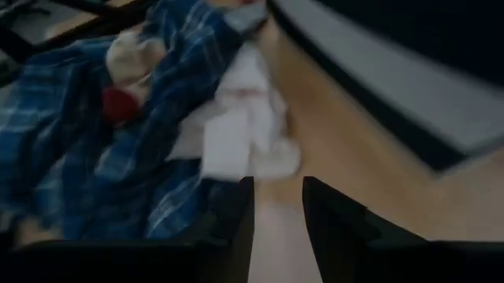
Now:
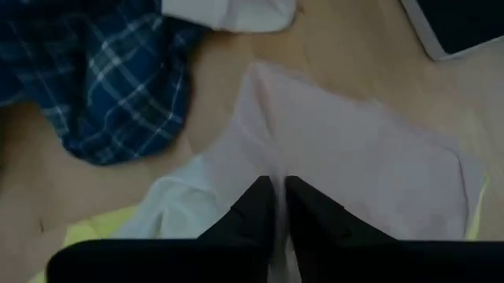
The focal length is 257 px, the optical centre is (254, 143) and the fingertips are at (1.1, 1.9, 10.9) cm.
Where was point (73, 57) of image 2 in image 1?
[141, 212]
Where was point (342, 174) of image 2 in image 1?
out of view
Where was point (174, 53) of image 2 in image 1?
[212, 200]
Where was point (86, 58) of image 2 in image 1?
[150, 210]
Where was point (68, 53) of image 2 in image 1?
[139, 208]
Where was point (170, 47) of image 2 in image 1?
[209, 195]
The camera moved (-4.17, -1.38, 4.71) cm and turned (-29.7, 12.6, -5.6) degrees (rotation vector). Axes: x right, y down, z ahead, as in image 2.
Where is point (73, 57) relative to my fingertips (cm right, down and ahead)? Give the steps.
Match in image 1: (141, 212)
Lens distortion: small, but the point shifts too little to triangulate reliably
Depth by eye ≈ 20.3 cm
Right of the camera ≈ -14.5 cm
Down from the camera ≈ -6.9 cm
From the fingertips = (right, down, depth) - fingertips = (-14.5, -6.9, 20.3) - (1.1, 1.9, 10.9) = (-15.6, -8.8, 9.4) cm
Between the fingers? no
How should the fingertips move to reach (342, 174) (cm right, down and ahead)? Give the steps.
Match in image 1: out of view, so can't triangulate
Depth by eye ≈ 17.3 cm
Right of the camera = (x - centre x) · depth / focal length = (342 - 254) · 17.3 / 257 = 5.9 cm
Down from the camera = (y - centre y) · depth / focal length = (174 - 143) · 17.3 / 257 = 2.1 cm
From the fingertips = (right, down, depth) - fingertips = (5.9, 2.1, 17.3) - (1.1, 1.9, 10.9) = (4.8, 0.2, 6.4) cm
Between the fingers? no
